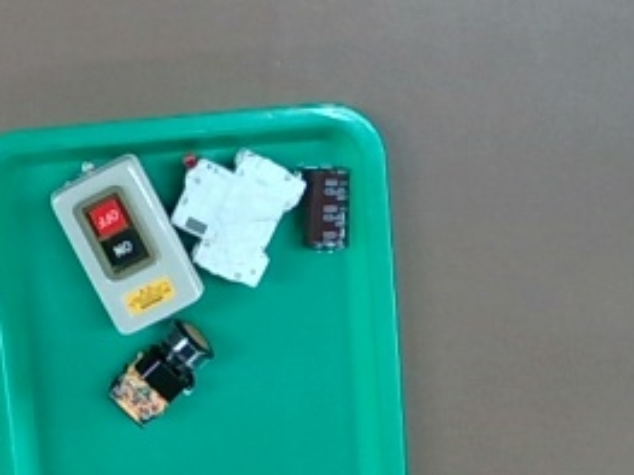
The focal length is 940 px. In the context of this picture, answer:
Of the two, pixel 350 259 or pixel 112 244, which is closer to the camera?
pixel 112 244

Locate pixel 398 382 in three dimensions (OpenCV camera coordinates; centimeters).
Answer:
(5.0, 9.2, 62.7)

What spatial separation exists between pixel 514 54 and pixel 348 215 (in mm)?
152

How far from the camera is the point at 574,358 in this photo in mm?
671

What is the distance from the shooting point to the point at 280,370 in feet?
2.079

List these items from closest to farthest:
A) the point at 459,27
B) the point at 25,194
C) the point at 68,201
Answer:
the point at 68,201 < the point at 25,194 < the point at 459,27

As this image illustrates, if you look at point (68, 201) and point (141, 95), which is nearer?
point (68, 201)

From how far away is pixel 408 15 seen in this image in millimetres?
615

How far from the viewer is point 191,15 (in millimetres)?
590

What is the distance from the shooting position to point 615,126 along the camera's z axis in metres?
0.650

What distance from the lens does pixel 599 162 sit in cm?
65.2

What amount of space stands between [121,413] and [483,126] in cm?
30.4

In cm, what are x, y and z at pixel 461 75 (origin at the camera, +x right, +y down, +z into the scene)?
(9.1, -10.6, 62.7)

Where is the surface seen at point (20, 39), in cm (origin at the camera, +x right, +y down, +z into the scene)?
(-18.9, -12.7, 57.2)

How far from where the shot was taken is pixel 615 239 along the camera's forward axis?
66.3cm

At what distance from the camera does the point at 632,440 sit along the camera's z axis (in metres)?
0.687

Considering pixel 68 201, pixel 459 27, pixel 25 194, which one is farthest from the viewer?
pixel 459 27

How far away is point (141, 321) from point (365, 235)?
0.506 feet

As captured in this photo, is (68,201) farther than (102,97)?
No

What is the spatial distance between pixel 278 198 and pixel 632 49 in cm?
25.4

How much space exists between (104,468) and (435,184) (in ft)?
0.954

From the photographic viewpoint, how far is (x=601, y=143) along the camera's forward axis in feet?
2.134

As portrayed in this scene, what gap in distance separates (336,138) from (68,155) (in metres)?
0.170
